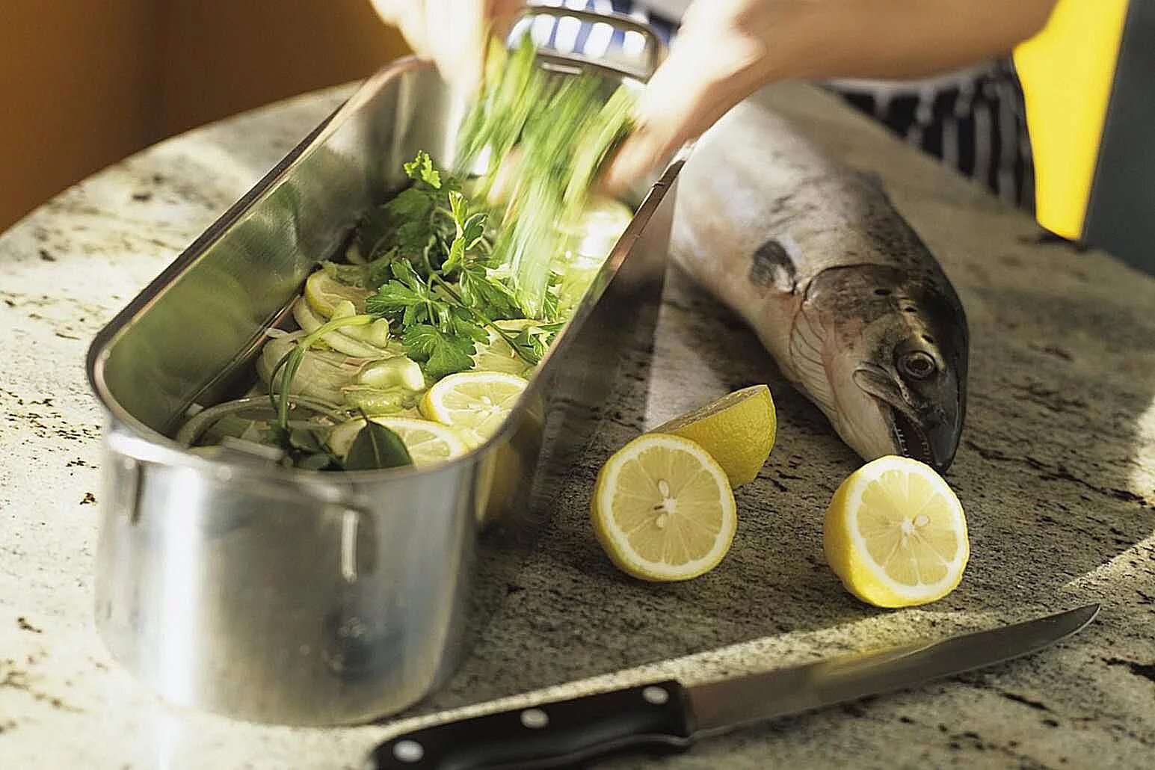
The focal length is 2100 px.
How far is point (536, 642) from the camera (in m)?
0.92
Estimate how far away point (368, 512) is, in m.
0.81
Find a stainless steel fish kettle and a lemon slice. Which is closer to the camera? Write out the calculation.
Stainless steel fish kettle: pixel (330, 540), depth: about 80.9 cm
Lemon slice: pixel (896, 534), depth: about 95.6 cm
Depths: 80.9 < 95.6
Answer: stainless steel fish kettle
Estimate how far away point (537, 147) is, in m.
1.10
